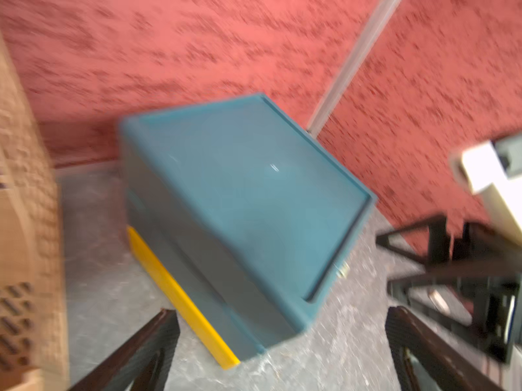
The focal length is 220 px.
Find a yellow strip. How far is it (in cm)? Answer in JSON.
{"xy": [207, 334], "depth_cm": 26.0}
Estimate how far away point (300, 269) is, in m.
0.166
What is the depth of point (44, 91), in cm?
29.1
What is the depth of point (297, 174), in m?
0.235
